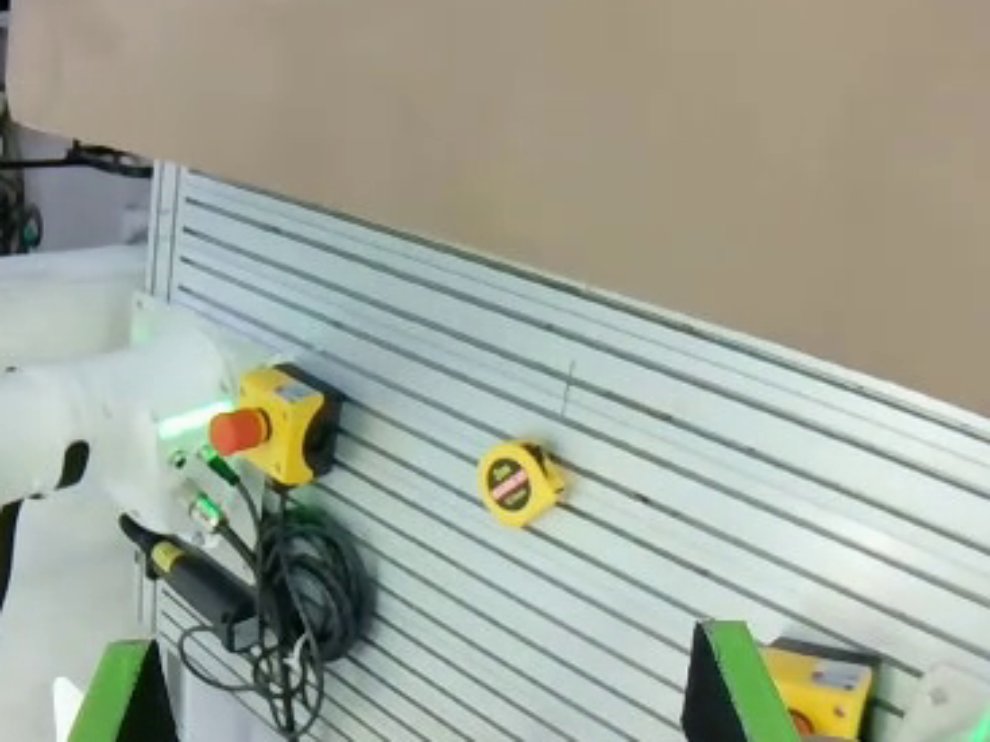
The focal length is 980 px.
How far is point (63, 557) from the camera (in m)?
2.089
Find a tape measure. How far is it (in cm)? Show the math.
Location: (516, 476)
Edge pixels: (493, 447), (540, 513)
Span in the image = √((540 - 493)² + (513 - 447)²) = 81 px
True span ≈ 5.8 cm
Depth = focal length · true span / span in the image = 980 · 5.8 / 81 = 70.2 cm
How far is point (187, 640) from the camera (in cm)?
103.1
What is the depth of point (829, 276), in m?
0.397
